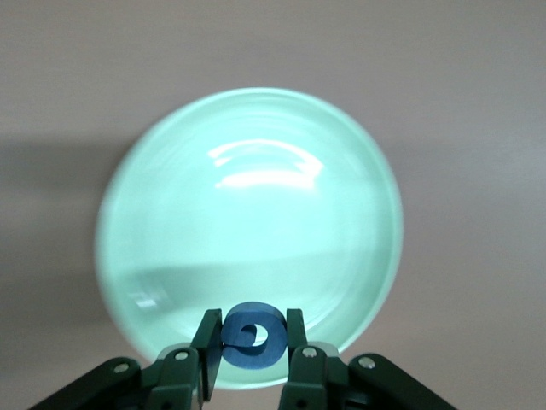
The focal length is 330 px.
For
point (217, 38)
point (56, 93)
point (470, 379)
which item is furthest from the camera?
point (470, 379)

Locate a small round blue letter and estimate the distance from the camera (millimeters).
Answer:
(243, 351), 146 millimeters

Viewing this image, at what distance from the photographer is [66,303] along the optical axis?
0.204 m

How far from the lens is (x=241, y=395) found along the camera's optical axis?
0.807ft

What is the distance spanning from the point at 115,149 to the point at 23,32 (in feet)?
0.252

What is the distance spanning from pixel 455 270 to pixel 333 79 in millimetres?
197

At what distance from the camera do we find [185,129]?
0.193 meters

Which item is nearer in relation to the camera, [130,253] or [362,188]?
[130,253]

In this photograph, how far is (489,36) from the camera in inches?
10.72

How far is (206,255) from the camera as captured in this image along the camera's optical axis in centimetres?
21.9

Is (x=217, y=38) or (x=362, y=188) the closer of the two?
(x=217, y=38)

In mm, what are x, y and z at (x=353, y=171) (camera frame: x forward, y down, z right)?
(235, -25, 56)

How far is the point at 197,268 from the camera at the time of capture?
218 millimetres

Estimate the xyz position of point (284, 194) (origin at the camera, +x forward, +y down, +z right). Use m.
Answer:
(0.229, -0.008, 0.006)

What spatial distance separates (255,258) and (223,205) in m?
0.044

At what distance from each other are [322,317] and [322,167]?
0.110m

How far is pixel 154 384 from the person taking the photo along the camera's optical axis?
4.15 inches

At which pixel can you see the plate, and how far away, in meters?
(247, 213), 0.223 meters

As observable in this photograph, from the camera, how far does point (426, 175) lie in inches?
10.63
